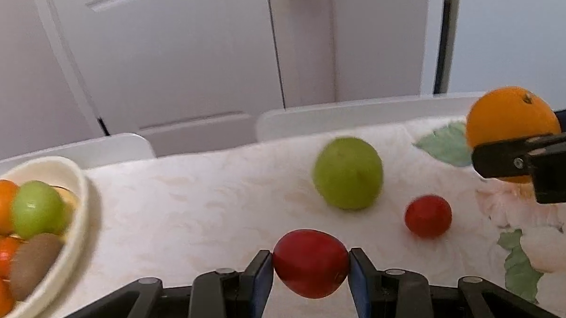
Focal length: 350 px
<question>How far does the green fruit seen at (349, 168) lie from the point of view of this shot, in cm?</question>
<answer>23.8 cm</answer>
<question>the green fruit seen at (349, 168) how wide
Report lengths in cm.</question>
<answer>5.0 cm</answer>
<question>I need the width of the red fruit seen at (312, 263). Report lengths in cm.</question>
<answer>3.2 cm</answer>
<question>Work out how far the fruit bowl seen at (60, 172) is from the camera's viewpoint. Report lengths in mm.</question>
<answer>285 mm</answer>
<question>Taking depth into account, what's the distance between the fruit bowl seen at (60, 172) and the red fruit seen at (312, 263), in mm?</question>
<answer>292 mm</answer>
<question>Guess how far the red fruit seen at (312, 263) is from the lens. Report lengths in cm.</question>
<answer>13.8 cm</answer>
